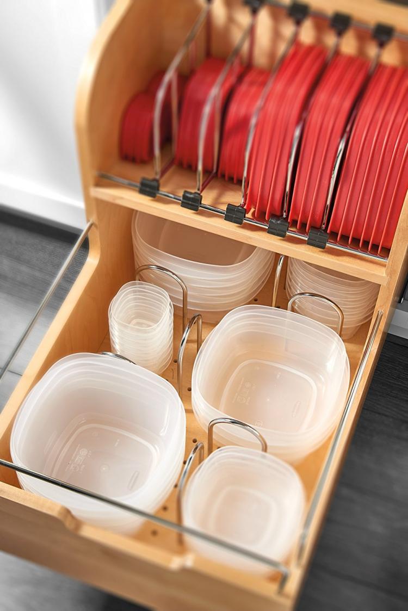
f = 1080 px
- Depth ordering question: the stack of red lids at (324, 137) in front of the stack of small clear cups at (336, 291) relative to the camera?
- yes
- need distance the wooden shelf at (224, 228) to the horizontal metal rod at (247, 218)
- 26mm
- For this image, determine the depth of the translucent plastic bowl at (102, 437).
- 1206mm
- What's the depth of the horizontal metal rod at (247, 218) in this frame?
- 1130mm
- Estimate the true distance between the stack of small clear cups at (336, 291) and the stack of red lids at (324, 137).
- 229mm
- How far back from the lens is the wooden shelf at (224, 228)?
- 1131mm
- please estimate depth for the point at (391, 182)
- 1077mm
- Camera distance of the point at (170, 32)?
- 1181mm
